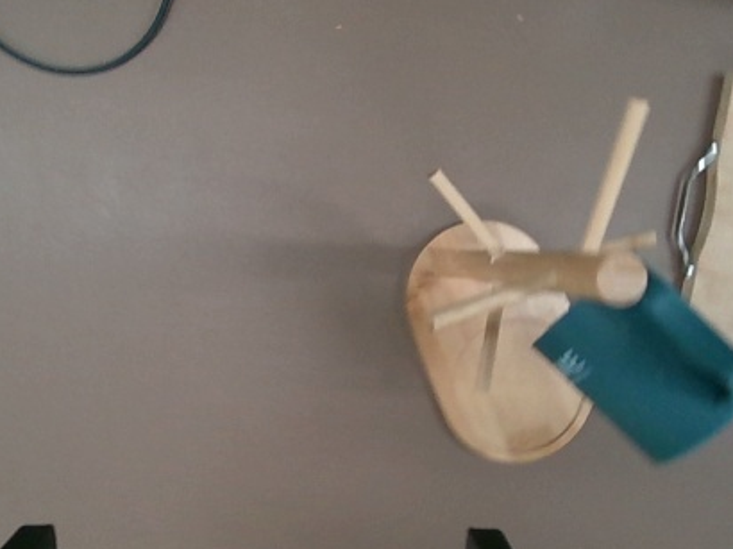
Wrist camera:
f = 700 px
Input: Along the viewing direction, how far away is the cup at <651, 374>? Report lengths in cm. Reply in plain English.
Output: Along the camera's viewing axis, the cup at <651, 374> is 37.3 cm out.
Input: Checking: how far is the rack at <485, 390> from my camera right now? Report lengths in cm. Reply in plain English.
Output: The z-distance from the camera to the rack at <485, 390> is 61.2 cm.
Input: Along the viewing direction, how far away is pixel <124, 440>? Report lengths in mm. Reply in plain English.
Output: In this image, the depth of pixel <124, 440> is roughly 590 mm.
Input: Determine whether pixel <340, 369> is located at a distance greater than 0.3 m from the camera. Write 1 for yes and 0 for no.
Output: 1
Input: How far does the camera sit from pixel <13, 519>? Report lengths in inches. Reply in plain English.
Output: In this image, the depth of pixel <13, 519> is roughly 22.9 in.
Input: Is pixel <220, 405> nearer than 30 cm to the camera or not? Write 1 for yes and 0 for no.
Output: 0
